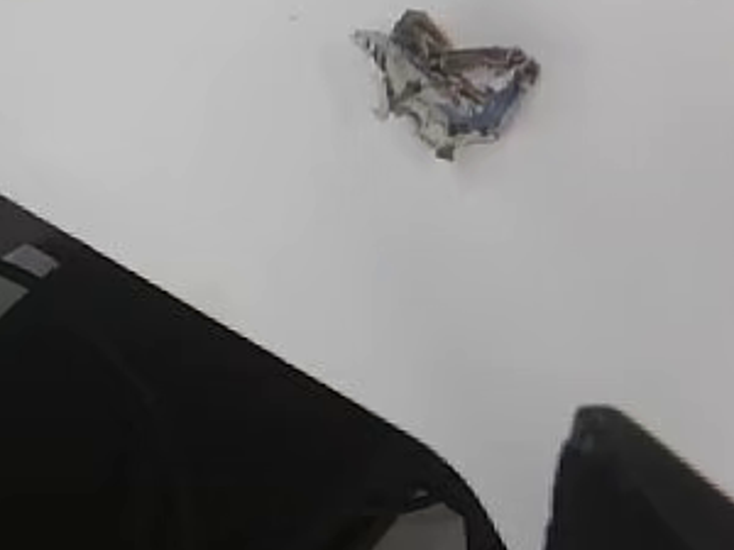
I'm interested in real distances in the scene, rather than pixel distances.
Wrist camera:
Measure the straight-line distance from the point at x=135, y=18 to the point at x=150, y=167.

4.3 centimetres.

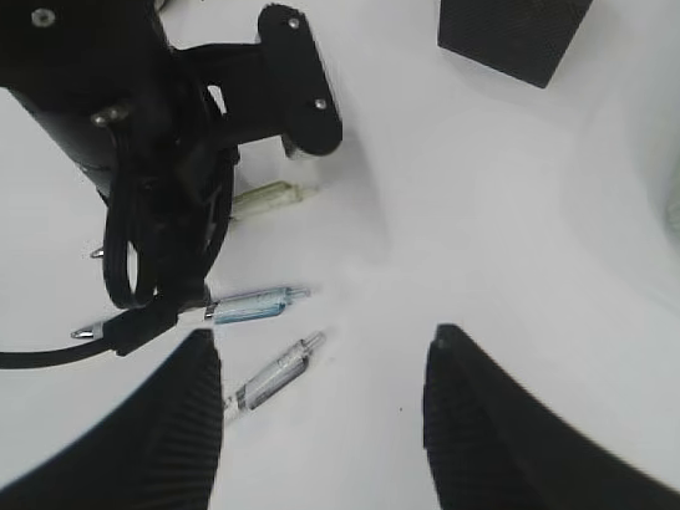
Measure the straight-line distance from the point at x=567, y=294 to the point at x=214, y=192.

20.9 centimetres.

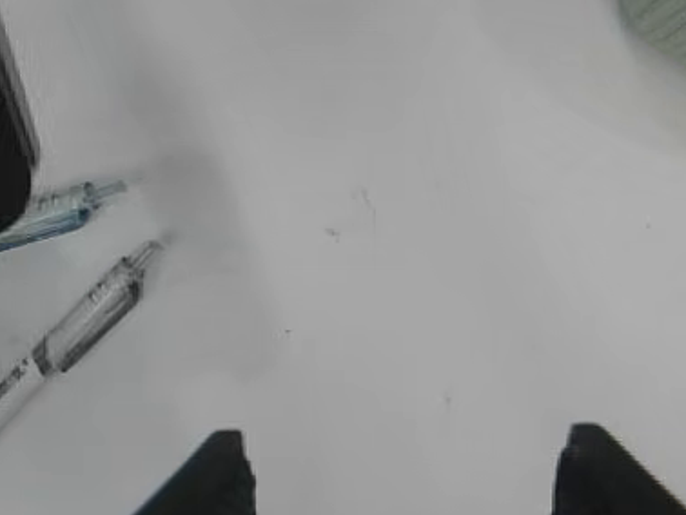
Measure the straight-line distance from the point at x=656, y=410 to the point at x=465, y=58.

15.9 centimetres.

